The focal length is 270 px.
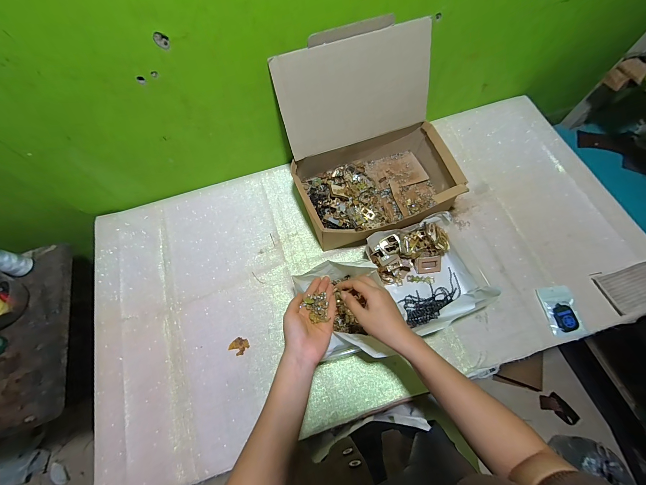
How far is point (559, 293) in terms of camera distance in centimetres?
55.7

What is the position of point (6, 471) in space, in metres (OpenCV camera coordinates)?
(-1.127, 0.816, 0.971)

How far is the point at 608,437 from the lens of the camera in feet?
3.278

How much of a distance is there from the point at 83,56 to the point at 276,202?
40.7 cm

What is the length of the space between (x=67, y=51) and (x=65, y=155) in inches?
8.27

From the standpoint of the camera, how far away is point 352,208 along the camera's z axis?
608mm

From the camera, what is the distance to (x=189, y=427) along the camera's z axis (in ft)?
1.671

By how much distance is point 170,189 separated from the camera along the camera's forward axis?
2.274 feet

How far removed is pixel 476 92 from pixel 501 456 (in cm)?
78.0

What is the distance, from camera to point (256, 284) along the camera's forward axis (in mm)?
609

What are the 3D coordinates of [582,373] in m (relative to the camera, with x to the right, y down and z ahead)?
(0.997, 0.501, 1.046)

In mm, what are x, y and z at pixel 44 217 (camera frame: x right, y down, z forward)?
(-647, -57, 635)

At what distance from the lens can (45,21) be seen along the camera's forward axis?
35.7 centimetres

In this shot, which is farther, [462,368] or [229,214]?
[229,214]

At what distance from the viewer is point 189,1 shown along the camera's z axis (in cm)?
38.1

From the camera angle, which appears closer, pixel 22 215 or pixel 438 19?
pixel 438 19

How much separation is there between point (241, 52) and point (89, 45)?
21.3 centimetres

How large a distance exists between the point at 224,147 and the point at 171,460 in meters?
0.624

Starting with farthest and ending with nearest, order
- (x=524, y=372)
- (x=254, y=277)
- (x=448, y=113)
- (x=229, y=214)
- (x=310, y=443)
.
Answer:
(x=524, y=372) → (x=448, y=113) → (x=229, y=214) → (x=254, y=277) → (x=310, y=443)

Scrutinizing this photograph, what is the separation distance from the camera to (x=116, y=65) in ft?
1.383

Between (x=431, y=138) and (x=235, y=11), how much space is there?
44.4cm

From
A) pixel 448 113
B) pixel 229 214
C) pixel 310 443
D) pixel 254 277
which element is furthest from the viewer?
pixel 448 113

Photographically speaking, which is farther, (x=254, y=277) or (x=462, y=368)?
(x=254, y=277)
